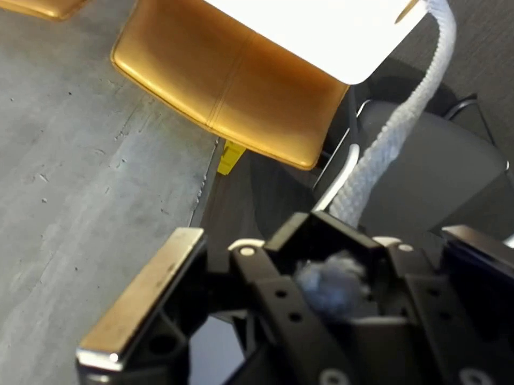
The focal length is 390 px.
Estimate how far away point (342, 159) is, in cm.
113.0
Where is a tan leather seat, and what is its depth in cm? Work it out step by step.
Location: (257, 97)
Edges: (128, 20), (325, 136)
Size in the image = √((325 − 128)² + (136 − 20)²) = 229 px
Actual size ≈ 35.8 cm
Depth = focal length × actual size / size in the image = 390 × 35.8 / 229 = 61.0 cm
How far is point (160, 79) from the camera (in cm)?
57.9
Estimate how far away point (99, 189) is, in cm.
55.3
